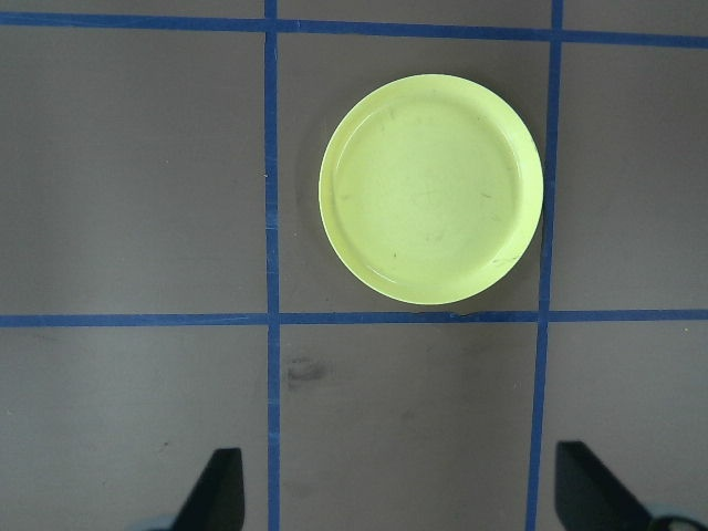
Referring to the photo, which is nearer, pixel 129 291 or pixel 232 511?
pixel 232 511

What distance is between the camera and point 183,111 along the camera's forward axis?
1.352ft

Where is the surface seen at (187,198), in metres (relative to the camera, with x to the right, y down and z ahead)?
(-0.141, -0.055, 0.421)

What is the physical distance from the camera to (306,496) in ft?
1.513

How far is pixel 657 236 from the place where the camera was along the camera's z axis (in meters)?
0.459

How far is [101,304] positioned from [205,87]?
7.80 inches

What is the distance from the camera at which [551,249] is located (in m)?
0.452

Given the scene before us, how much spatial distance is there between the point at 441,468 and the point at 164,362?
10.44 inches

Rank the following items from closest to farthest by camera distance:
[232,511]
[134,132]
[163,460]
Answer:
[232,511] < [134,132] < [163,460]

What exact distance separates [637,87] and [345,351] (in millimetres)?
341

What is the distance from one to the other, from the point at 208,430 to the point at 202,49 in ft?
1.048

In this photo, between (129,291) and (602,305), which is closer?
(129,291)

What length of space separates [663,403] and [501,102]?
0.319 metres

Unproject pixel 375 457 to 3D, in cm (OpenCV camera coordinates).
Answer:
(1.5, 17.4, 46.2)

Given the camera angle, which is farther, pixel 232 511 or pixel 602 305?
pixel 602 305

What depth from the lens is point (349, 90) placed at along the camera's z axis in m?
0.421

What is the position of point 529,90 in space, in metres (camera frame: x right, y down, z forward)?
(0.145, -0.148, 0.433)

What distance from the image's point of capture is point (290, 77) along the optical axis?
0.416 m

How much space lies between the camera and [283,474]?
0.457 m

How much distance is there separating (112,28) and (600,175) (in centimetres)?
42.1

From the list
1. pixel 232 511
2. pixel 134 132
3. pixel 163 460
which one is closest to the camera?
pixel 232 511

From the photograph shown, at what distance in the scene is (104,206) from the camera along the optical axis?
0.416 metres

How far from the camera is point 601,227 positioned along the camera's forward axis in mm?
453
